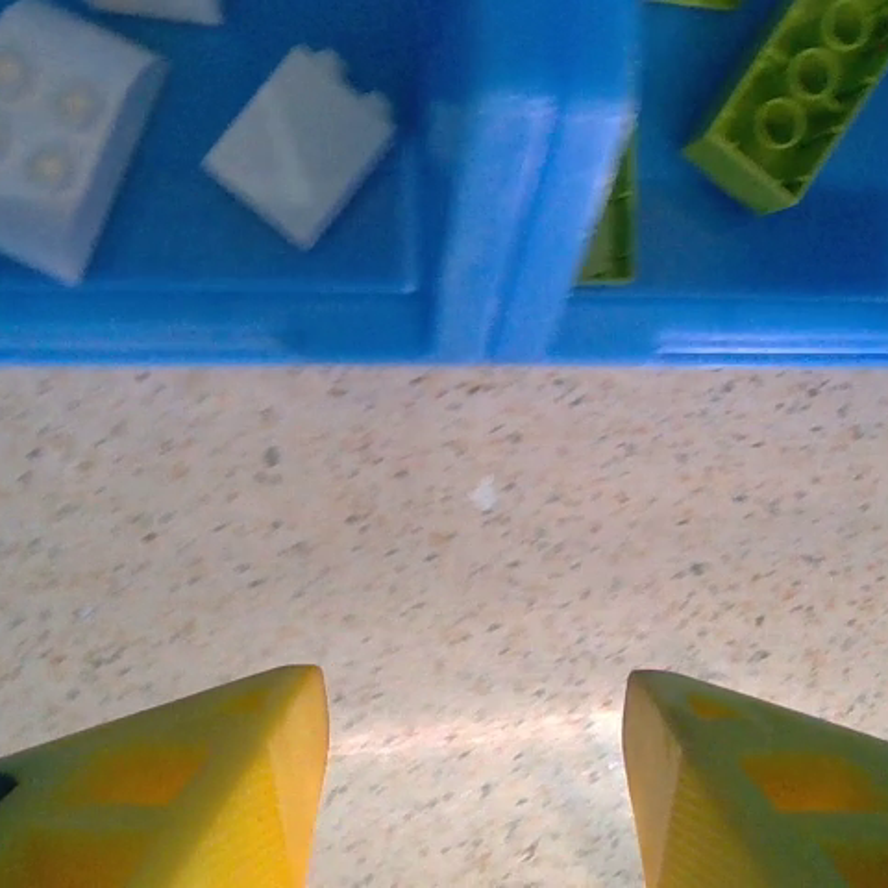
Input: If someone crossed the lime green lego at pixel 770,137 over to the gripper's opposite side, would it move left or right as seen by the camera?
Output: left
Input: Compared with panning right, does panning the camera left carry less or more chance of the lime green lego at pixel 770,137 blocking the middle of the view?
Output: less
